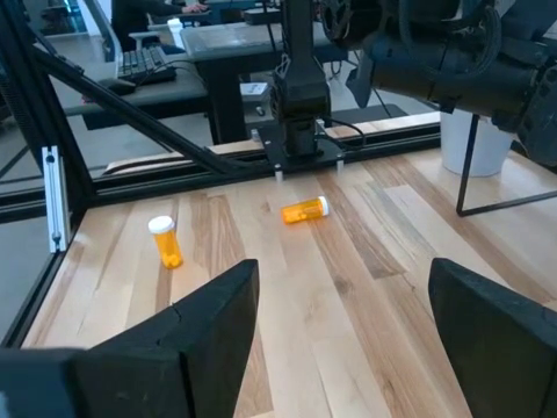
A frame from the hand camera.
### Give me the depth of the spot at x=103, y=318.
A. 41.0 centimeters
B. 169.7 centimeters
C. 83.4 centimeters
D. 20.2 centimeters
A

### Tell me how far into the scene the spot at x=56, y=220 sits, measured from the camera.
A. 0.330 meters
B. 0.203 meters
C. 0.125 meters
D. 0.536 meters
D

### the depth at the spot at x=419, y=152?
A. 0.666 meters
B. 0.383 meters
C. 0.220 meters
A

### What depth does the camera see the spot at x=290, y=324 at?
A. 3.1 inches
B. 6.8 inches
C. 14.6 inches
C

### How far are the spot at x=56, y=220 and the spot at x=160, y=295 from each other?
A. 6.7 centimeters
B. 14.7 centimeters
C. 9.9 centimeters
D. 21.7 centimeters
D

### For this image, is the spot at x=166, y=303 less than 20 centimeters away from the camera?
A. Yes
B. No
B

